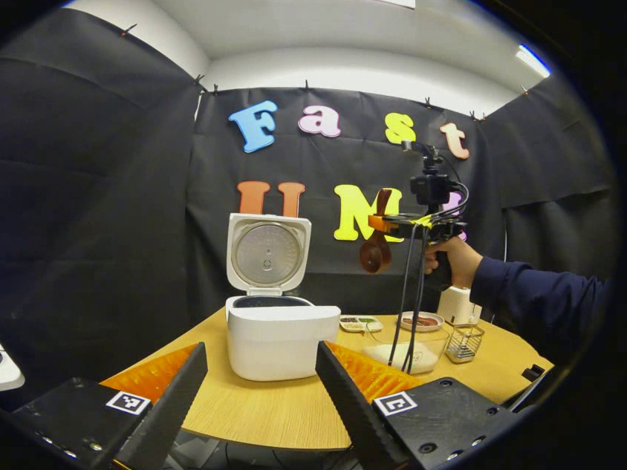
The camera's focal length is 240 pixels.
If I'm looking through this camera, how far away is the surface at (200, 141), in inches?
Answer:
Estimated at 44.4in.
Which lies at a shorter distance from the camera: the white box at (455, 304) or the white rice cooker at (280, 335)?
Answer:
The closer one is the white rice cooker.
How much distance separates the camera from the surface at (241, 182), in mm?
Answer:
1154mm from the camera.
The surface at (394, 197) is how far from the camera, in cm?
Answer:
Maybe 116.2cm.
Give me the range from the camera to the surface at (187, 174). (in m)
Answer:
Looks like 1.109m.
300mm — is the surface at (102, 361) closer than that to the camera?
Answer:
Nope.
